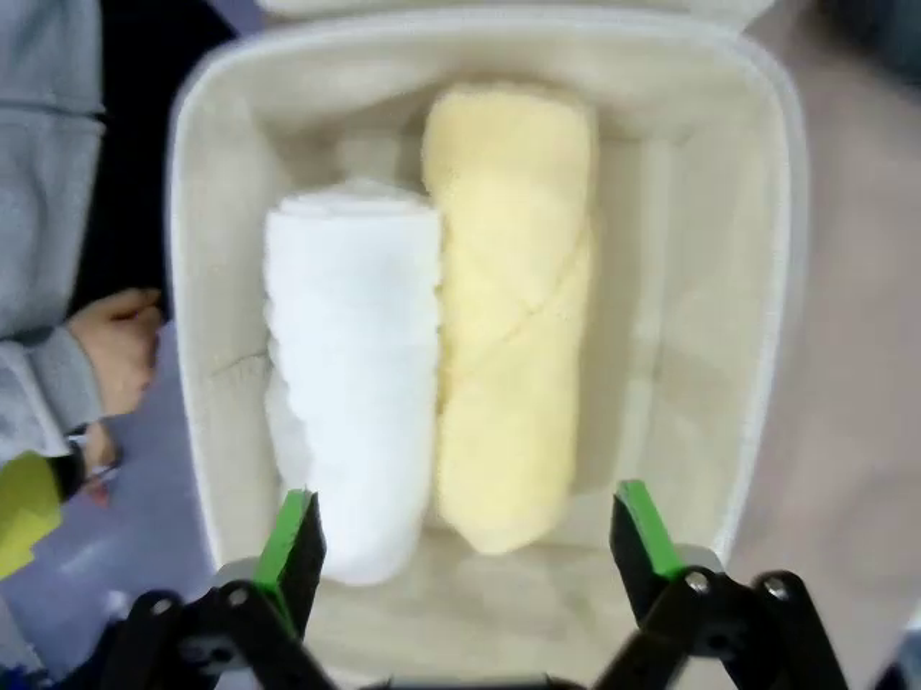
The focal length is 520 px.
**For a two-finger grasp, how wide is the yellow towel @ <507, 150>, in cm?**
I'd say 6.6 cm.

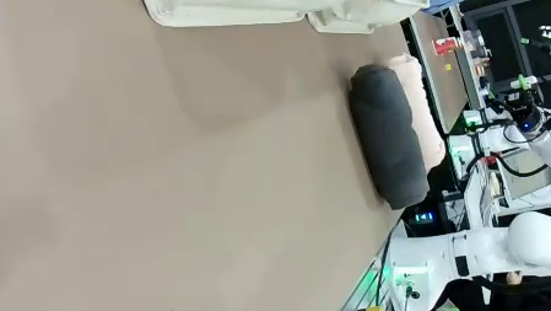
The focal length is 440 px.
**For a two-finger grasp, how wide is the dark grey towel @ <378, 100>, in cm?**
I'd say 7.8 cm.

